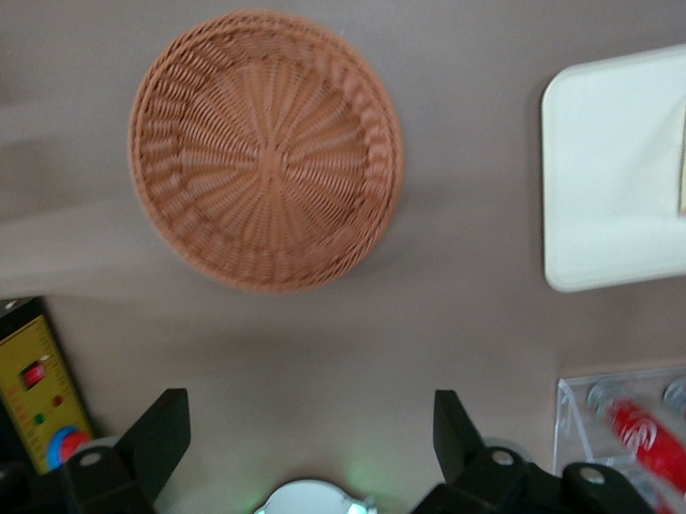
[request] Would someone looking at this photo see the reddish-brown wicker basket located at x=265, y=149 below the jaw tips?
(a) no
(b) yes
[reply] a
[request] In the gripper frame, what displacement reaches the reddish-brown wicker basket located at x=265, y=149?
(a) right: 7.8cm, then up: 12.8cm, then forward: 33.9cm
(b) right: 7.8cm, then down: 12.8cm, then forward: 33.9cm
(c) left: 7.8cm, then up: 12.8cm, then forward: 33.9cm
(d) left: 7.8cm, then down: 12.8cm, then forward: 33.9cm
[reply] c
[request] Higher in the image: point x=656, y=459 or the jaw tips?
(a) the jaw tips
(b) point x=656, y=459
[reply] a
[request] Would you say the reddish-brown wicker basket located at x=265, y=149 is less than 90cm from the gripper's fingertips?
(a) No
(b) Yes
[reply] b
